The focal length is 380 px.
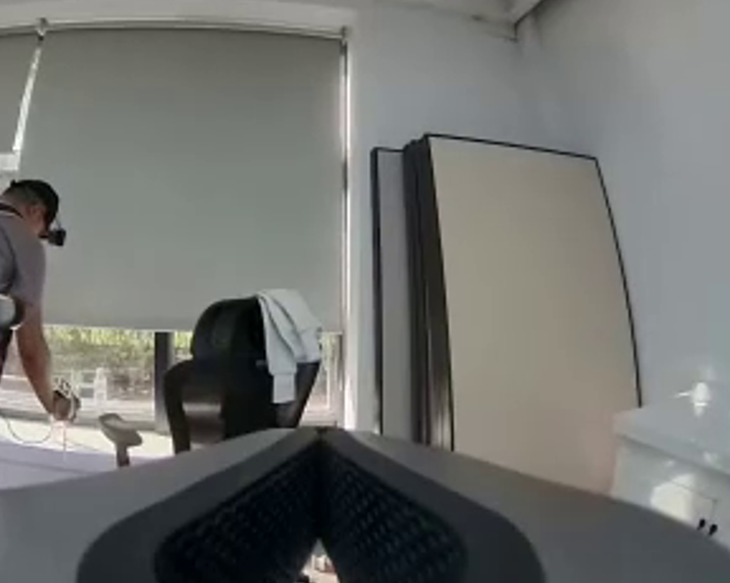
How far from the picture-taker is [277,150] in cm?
179.2

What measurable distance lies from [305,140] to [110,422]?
4.999 ft

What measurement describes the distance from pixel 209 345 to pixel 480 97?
72.62 inches

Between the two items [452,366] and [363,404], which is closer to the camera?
[452,366]

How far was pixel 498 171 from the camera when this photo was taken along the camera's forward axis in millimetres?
1470

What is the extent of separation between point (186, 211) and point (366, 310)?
0.983 metres

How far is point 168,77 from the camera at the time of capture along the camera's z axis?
1.617m

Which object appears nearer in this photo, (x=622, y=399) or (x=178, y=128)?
(x=622, y=399)

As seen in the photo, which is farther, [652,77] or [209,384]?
[652,77]

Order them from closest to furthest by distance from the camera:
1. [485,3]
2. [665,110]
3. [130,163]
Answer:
1. [665,110]
2. [130,163]
3. [485,3]

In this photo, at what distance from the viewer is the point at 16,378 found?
1.575 meters

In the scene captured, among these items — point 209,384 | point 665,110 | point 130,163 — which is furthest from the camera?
point 130,163

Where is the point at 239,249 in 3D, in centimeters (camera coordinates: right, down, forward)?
(-60.5, -19.6, 176.4)

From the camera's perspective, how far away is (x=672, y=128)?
124.4cm

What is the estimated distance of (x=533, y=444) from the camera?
4.403 ft

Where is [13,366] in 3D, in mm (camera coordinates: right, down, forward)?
(-1849, 464, 1567)

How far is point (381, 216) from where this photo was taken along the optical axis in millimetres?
1647

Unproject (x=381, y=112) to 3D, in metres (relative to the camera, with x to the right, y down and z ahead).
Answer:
(0.092, -0.876, 1.746)

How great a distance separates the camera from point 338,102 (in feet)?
6.149

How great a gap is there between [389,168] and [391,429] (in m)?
1.148

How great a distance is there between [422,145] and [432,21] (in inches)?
39.36

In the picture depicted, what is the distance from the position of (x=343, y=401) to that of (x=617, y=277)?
145.8cm

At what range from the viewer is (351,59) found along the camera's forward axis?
178.9cm
